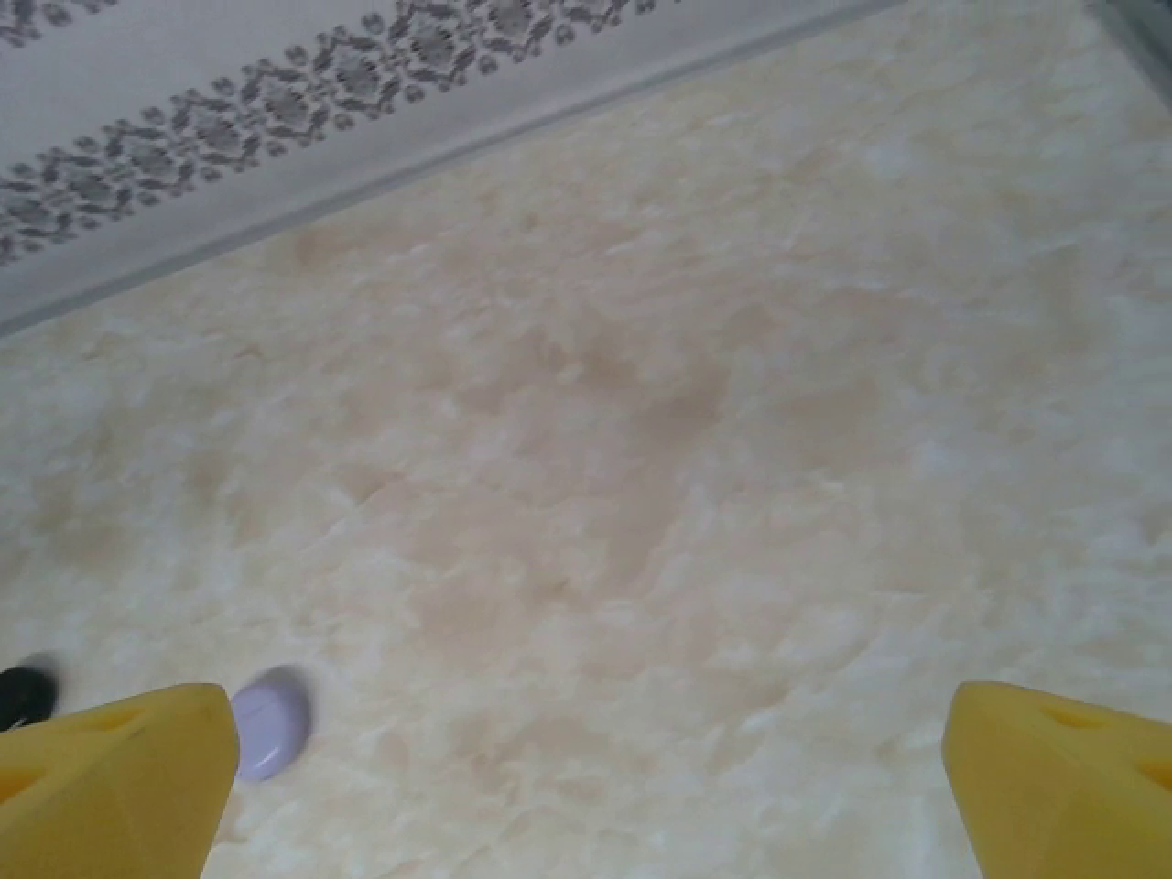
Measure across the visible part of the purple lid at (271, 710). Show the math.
True size ≈ 5.4 cm
Opposite edges: (268, 673), (276, 774)
Apparent size = sqrt((276 - 268)^2 + (774 - 673)^2) = 101 px
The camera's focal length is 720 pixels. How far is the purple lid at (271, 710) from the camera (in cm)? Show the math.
Distance = focal length * true size / apparent size = 720 * 5.4 / 101 = 38.5 cm
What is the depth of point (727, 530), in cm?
36.1
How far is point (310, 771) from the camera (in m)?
0.371
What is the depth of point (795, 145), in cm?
45.6
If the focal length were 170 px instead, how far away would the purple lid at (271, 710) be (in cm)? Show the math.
Distance = focal length * true size / apparent size = 170 * 5.4 / 101 = 9.1 cm
